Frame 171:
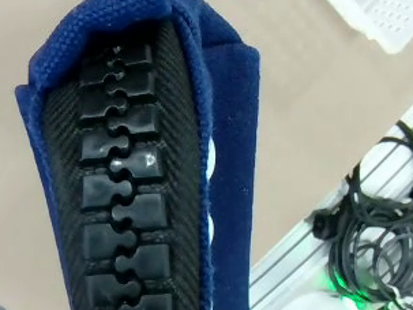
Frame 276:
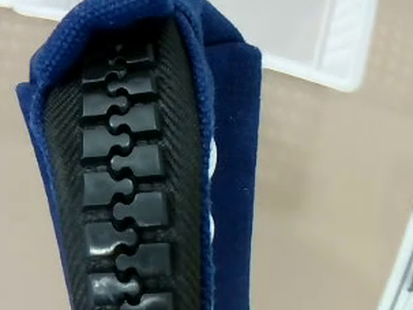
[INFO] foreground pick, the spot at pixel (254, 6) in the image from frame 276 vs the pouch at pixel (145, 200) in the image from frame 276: The pouch at pixel (145, 200) in the image from frame 276
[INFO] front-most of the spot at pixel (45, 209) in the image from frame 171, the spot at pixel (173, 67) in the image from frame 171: The spot at pixel (173, 67) in the image from frame 171
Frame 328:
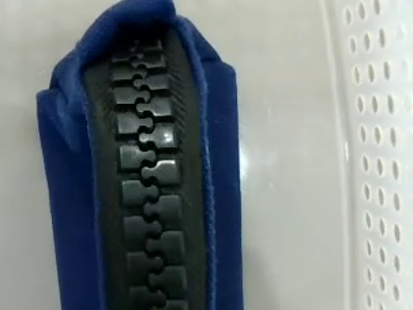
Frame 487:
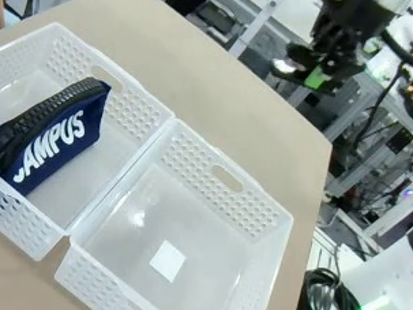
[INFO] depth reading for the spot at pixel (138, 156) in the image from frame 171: 77 millimetres
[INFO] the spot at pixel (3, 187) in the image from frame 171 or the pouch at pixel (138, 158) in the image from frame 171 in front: The pouch at pixel (138, 158) in the image from frame 171
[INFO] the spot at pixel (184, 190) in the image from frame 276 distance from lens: 75 millimetres
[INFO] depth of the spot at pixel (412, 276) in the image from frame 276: 516 millimetres
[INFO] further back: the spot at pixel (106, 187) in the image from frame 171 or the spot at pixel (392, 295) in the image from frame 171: The spot at pixel (392, 295) in the image from frame 171
